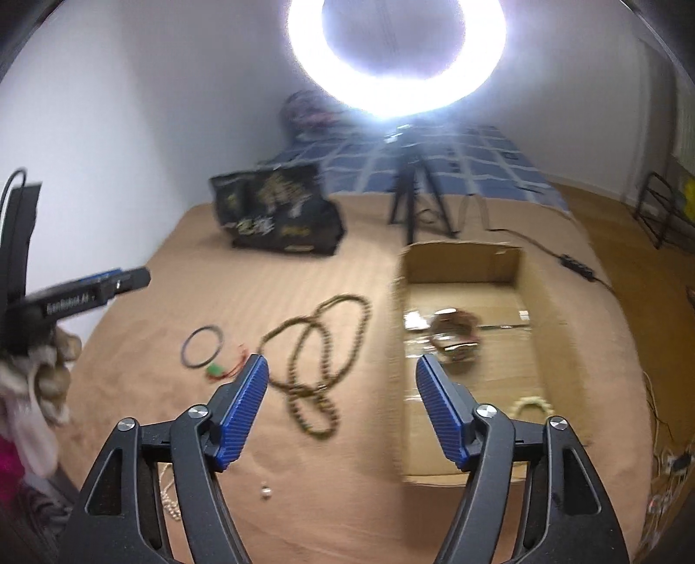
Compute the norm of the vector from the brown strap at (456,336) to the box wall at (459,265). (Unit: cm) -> Just about 9.6 cm.
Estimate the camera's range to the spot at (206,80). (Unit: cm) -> Maybe 56.3 cm.
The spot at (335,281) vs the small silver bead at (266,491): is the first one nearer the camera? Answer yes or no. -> no
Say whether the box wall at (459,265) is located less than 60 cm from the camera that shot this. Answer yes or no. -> yes
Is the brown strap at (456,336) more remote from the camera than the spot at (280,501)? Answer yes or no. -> yes
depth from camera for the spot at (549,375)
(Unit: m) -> 0.204 m.
